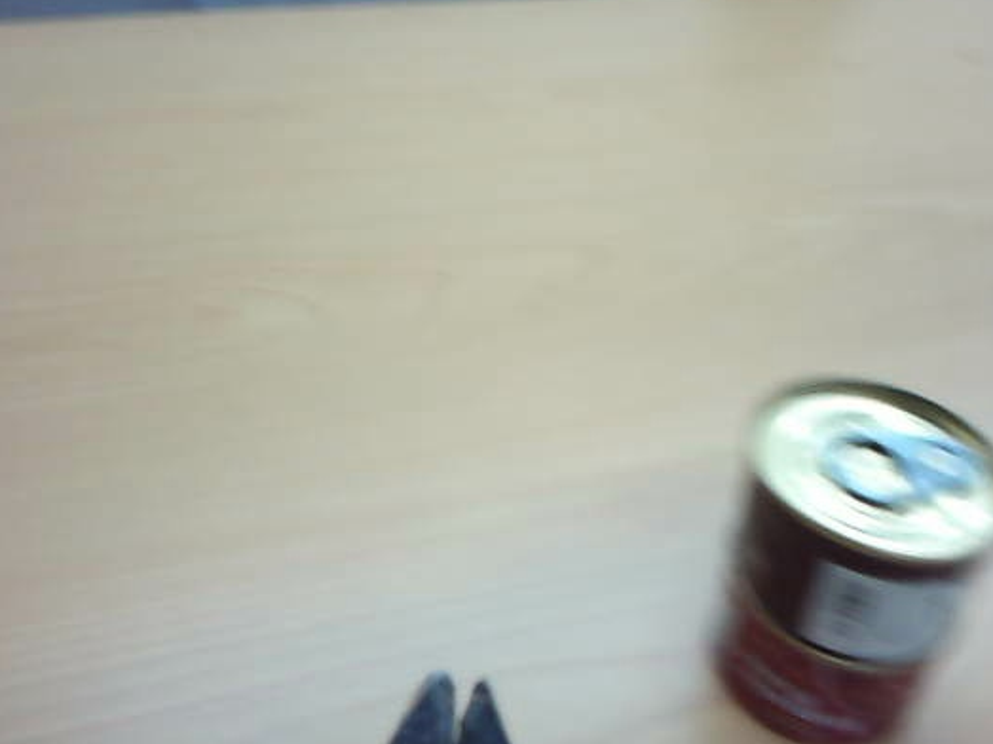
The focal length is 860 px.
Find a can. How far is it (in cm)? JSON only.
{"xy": [880, 498], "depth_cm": 18.3}
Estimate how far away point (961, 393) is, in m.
0.324
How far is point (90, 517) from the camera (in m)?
0.265
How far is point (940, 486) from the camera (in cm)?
18.6
